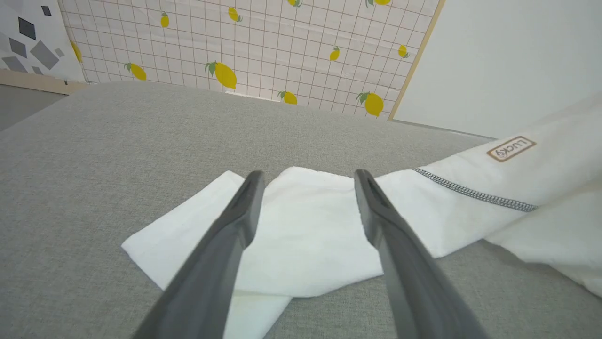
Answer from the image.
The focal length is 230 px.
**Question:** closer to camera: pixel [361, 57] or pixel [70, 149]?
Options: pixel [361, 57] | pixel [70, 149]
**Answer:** pixel [70, 149]

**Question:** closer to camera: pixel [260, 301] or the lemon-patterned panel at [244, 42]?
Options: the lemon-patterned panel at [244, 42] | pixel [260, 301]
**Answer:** pixel [260, 301]

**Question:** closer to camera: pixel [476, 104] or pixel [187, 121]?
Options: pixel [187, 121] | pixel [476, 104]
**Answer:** pixel [187, 121]

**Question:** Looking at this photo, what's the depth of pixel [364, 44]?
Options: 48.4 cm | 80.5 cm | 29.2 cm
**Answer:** 80.5 cm

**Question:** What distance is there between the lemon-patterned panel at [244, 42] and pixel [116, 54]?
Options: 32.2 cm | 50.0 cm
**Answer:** 50.0 cm

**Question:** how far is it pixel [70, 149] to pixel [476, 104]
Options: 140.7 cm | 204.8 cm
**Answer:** 140.7 cm

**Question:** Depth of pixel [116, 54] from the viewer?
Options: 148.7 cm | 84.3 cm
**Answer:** 84.3 cm

